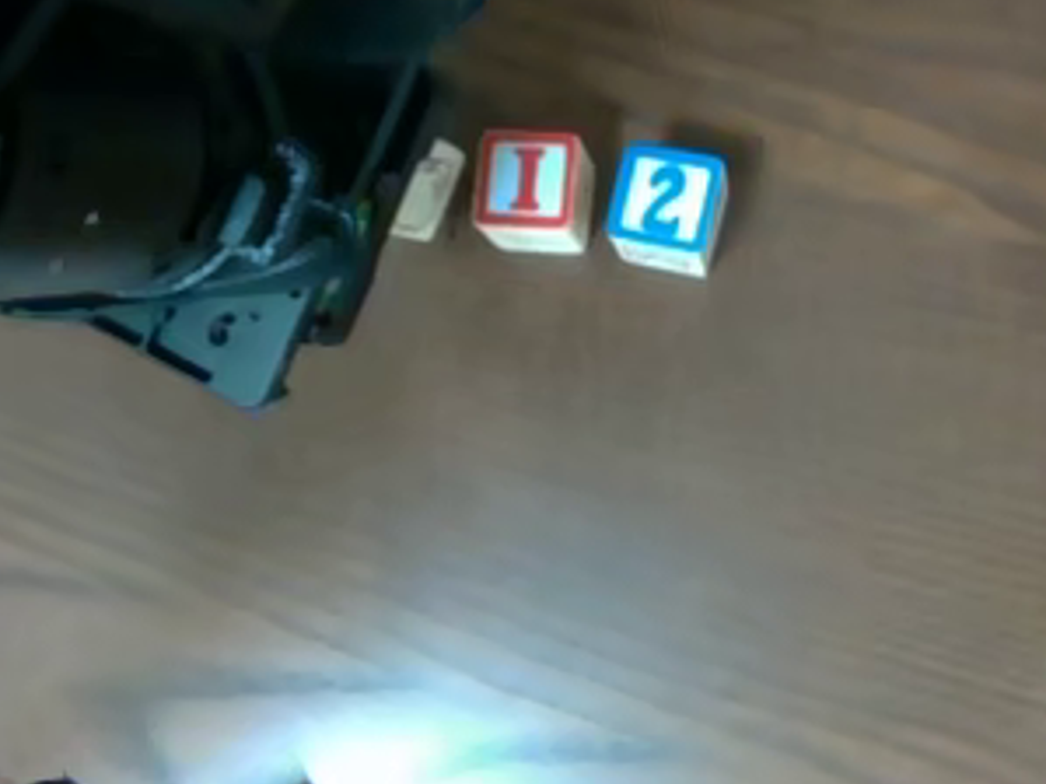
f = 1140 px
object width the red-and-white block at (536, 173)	3.5 centimetres
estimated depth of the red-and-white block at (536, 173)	34.0 centimetres
